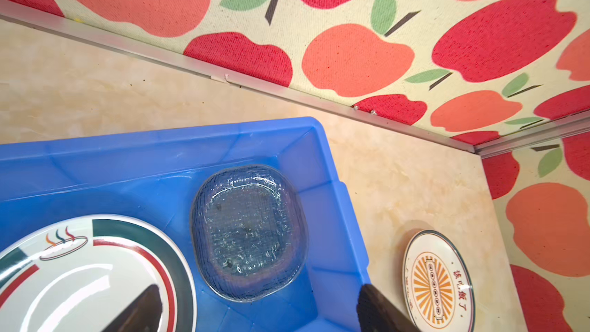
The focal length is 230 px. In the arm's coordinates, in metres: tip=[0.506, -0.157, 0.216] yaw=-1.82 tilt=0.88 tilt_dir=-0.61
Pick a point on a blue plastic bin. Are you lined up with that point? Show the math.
Blue plastic bin: pixel (9, 189)
Spot straight below the gripper: (192, 267)
Gap right in the picture ~ -0.160 m
Gap up in the picture ~ 0.064 m
Picture right, in the arm's axes = (cos(yaw), sin(yaw)) = (cos(-1.82), sin(-1.82)) = (-0.247, -0.969)
Picture up, in the arm's axes = (-sin(yaw), cos(yaw)) = (0.969, -0.247)
Move = gap right * picture right + gap up * picture up = -0.160 * (-0.247, -0.969) + 0.064 * (0.969, -0.247) = (0.102, 0.139) m
Target = tip + move = (0.506, -0.157) + (0.102, 0.139) = (0.608, -0.018) m
Length of the move = sqrt(0.102**2 + 0.139**2) = 0.172 m
Lined up (within 0.02 m)? 0.172 >= 0.02, so no
